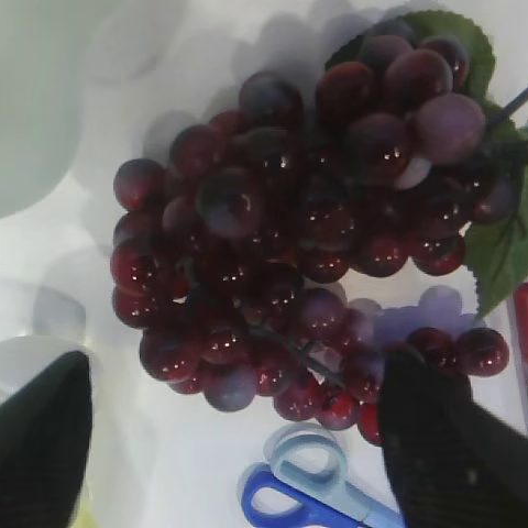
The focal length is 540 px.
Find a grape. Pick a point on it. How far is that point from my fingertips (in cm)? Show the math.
Where the fingertips would meet: at (237, 388), depth ≈ 12.0 cm
Grape: at (450, 123), depth ≈ 13.6 cm
Forward = object depth - fingertip depth = 13.6 - 12.0 = 1.6 cm
Right of the fingertips ≈ 5.3 cm
Down from the fingertips ≈ -6.2 cm
Distance = sqrt(forward^2 + right^2 + down^2) = sqrt(1.6^2 + 5.3^2 + (-6.2)^2) = 8.3 cm
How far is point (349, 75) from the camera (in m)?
0.152
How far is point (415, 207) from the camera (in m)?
0.162
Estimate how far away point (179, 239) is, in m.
0.151
